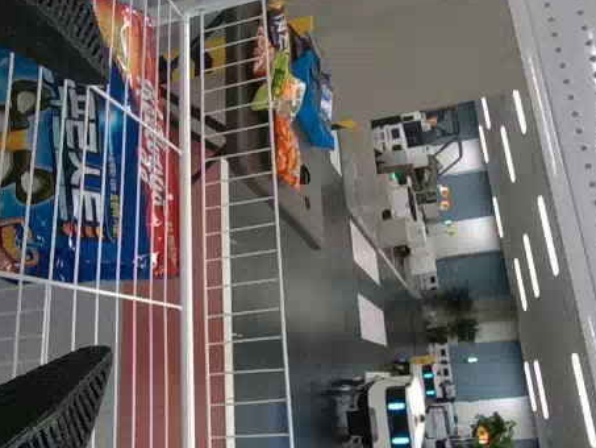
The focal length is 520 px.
Input: Say the depth of the surface at (588, 28). I need it in centimetres.
Output: 44.6
Input: From the surface at (588, 28), how far is the surface at (342, 110), in centimetres?
Output: 203.2
Input: please estimate depth for the surface at (103, 247)
I need it in centimetres.
Output: 46.8
Input: Give me the depth of the surface at (590, 278). I need it in centimetres.
Output: 40.1
Input: Based on this photo, what's the distance between the surface at (590, 278) and the surface at (123, 244), in centimetres?
Output: 39.9
Input: How far is the surface at (132, 174) from me, looking through this camera, in centimetres?
Output: 49.2
Input: Please report the distance between the lens and the surface at (441, 19). I need it in centimetres.
Output: 196.7
Input: How far into the scene is the surface at (123, 244), counting from the camera, in centimetres?
Output: 47.9
